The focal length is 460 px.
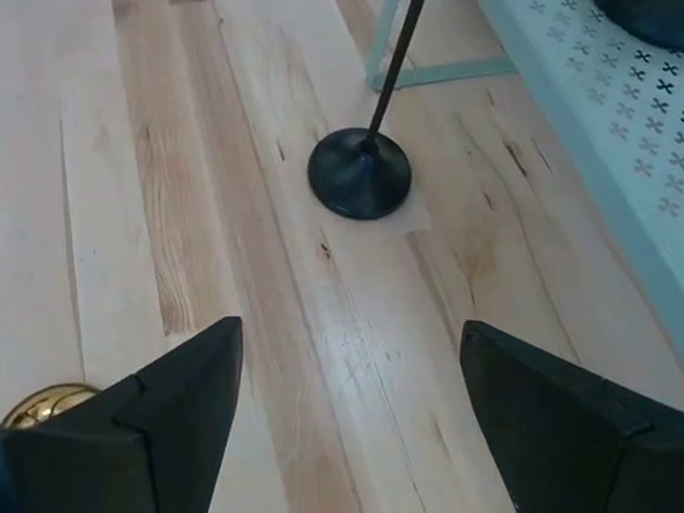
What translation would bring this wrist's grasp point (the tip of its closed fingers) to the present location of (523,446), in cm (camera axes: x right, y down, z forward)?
(2.9, 1.4, -2.6)

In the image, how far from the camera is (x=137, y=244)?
26.4cm

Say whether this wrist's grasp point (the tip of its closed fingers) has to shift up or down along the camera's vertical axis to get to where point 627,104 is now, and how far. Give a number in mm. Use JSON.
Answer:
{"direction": "up", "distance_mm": 74}

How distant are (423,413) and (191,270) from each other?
15.1 cm

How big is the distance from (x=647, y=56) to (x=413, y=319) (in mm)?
160

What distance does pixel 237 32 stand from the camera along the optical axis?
34.6 centimetres

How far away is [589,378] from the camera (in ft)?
0.259

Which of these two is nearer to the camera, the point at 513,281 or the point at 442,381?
the point at 442,381

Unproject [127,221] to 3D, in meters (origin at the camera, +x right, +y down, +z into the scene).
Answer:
(-0.129, -0.021, 0.269)

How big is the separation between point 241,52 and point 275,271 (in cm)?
17.8

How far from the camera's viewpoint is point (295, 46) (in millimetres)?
349

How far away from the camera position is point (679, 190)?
16.2cm

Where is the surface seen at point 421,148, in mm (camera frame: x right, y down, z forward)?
(53, -74, 323)

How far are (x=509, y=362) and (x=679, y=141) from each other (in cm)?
13.5

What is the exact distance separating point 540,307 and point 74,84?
0.337m

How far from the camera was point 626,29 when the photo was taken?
0.192m

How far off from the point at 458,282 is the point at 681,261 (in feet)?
0.457

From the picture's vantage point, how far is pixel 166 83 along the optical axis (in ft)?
1.040

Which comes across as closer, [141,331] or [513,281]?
[141,331]

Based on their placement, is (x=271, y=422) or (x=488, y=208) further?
(x=488, y=208)

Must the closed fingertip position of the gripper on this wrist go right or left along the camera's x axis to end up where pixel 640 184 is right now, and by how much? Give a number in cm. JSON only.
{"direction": "right", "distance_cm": 9.6}

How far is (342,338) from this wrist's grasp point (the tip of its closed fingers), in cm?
15.1

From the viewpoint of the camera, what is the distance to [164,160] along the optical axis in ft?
0.954

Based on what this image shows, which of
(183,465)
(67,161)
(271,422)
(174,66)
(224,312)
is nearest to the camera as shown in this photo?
(183,465)

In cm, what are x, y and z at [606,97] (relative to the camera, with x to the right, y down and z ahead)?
(9.6, -5.8, 17.6)

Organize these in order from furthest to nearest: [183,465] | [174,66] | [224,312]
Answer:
[174,66] → [224,312] → [183,465]

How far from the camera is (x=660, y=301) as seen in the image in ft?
0.498
